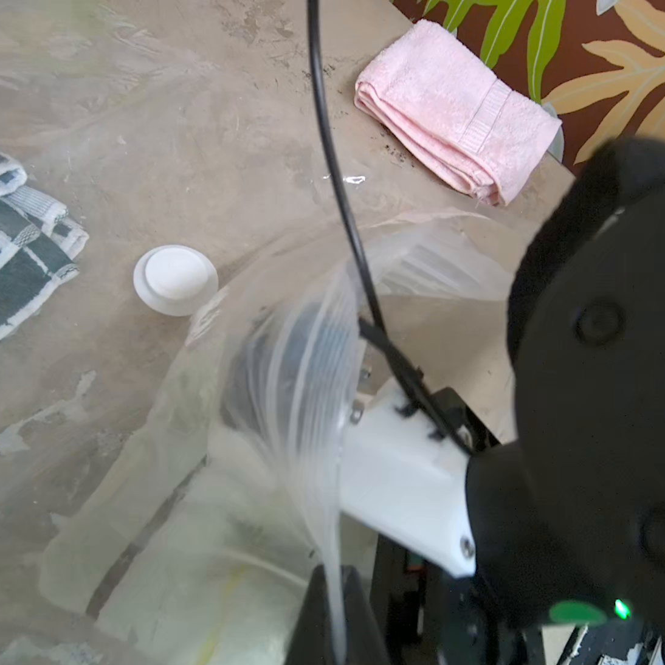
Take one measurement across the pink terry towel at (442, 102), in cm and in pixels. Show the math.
Real span ≈ 19.3 cm
Opposite edges: (380, 53), (530, 173)
Span in pixels = sqrt((530 - 380)^2 + (173 - 53)^2) = 192 px
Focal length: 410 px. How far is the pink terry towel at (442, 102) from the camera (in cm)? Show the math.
Distance = focal length * real span / span in pixels = 410 * 19.3 / 192 = 41.2 cm
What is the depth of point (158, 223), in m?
0.310
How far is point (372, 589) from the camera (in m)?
0.137
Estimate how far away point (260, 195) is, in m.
0.347
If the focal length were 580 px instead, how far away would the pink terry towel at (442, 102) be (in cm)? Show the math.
Distance = focal length * real span / span in pixels = 580 * 19.3 / 192 = 58.3 cm
